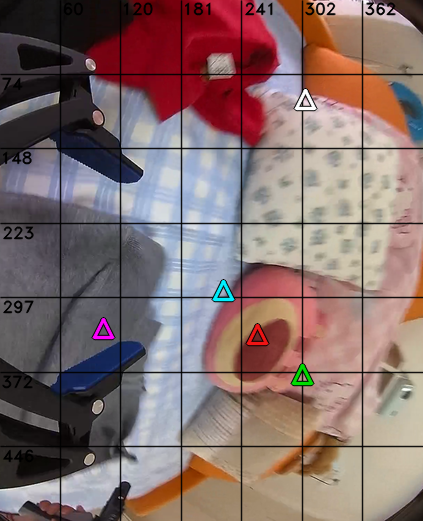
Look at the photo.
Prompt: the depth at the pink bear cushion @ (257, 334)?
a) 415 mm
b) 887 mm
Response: a

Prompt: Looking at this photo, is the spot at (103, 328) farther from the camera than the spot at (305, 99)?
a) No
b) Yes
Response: a

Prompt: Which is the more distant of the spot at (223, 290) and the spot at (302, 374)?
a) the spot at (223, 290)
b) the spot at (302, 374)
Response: b

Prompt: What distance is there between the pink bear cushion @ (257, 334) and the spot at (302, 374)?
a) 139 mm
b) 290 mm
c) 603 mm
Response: b

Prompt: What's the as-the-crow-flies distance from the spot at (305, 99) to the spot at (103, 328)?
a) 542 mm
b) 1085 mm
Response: a

